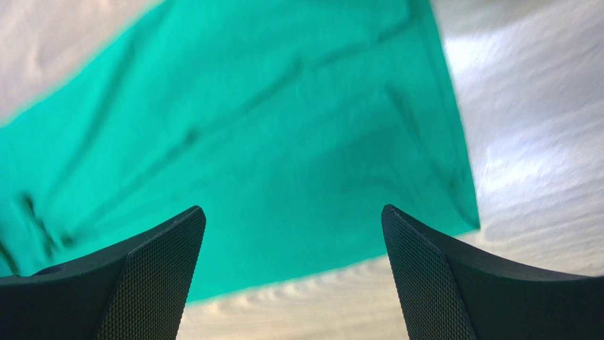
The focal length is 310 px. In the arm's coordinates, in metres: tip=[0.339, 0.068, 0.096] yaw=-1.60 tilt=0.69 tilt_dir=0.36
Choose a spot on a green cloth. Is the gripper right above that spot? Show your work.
Green cloth: pixel (261, 110)
Going straight down, the gripper lands at: (330, 174)
Gap right in the picture ≈ -0.052 m
Gap up in the picture ≈ 0.046 m
Picture right, in the arm's axes = (cos(yaw), sin(yaw)) = (cos(-1.60), sin(-1.60)) = (-0.029, -1.000)
Picture up, in the arm's axes = (-sin(yaw), cos(yaw)) = (1.000, -0.029)
Move = gap right * picture right + gap up * picture up = -0.052 * (-0.029, -1.000) + 0.046 * (1.000, -0.029) = (0.048, 0.051) m
Target = tip + move = (0.339, 0.068) + (0.048, 0.051) = (0.387, 0.119) m
Length of the move = sqrt(0.048^2 + 0.051^2) = 0.070 m
Lined up (within 0.02 m)? 0.070 >= 0.02, so no
